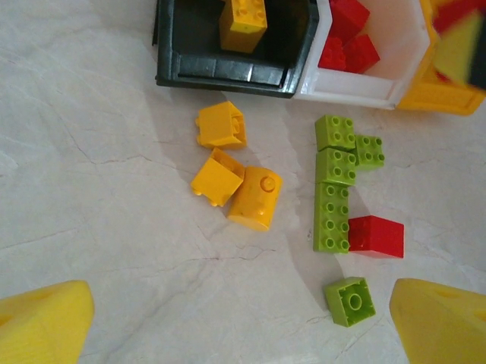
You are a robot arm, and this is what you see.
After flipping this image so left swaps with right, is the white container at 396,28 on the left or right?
left
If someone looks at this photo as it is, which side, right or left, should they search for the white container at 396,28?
right
